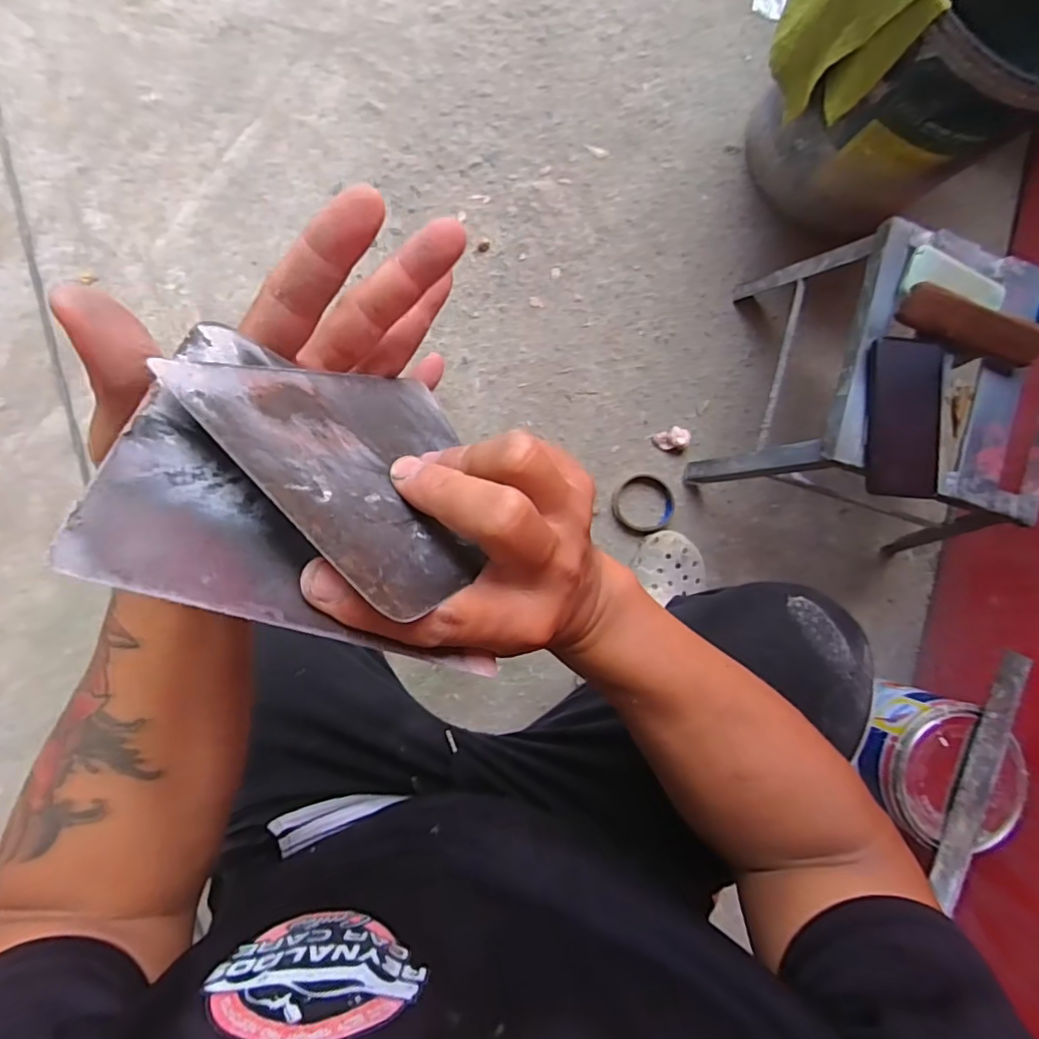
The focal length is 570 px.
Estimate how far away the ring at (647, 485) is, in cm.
80.4
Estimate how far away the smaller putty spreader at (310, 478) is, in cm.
21.2
